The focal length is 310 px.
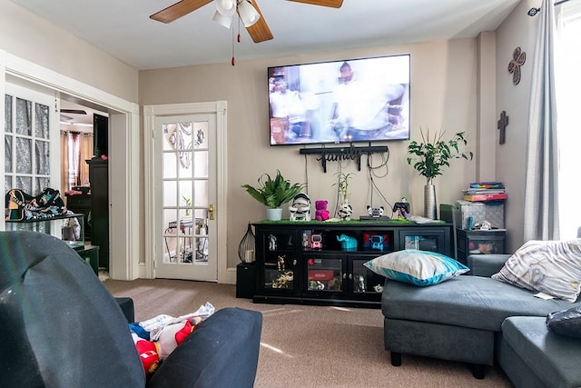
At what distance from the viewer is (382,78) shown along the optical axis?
3197mm

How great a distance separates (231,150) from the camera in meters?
3.69

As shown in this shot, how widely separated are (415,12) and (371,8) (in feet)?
1.35

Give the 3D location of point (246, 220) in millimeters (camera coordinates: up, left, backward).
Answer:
(-313, 523, -3662)

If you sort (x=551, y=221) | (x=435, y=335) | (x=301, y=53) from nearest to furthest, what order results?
1. (x=435, y=335)
2. (x=551, y=221)
3. (x=301, y=53)

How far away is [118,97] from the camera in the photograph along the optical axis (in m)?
3.61

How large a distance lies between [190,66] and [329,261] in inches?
113

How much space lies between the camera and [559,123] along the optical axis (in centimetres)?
212

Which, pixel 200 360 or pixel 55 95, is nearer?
pixel 200 360

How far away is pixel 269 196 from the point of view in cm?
325

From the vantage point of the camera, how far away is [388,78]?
3.19 metres

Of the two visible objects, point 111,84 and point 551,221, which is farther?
point 111,84

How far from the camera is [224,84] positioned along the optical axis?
3.72 metres

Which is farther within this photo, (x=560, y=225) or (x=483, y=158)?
(x=483, y=158)

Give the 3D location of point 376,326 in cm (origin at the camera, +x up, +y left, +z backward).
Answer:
(-107, -69, -249)

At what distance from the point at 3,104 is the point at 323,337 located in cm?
301

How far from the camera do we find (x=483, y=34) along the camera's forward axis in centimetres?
310

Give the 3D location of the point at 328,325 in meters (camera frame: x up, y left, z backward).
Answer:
(-1.08, -0.31, -2.52)

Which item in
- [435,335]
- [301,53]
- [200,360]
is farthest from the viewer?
[301,53]

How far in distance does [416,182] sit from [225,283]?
97.2 inches

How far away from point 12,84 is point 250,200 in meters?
2.42

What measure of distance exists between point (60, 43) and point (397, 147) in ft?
11.4

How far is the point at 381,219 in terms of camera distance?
119 inches
